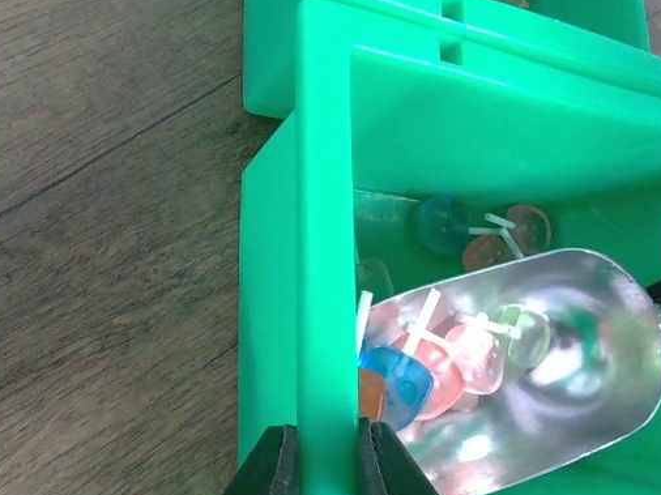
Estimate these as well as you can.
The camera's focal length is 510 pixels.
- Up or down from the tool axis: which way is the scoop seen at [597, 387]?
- Down
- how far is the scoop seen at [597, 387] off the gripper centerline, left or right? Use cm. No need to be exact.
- 8 centimeters right
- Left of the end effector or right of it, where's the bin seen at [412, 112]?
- Right
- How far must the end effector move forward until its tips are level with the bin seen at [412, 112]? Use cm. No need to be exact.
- 6 centimeters
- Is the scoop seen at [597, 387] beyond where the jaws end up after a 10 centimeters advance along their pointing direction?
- No
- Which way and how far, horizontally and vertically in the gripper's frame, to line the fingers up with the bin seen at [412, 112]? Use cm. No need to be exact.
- 2 centimeters right, 5 centimeters up
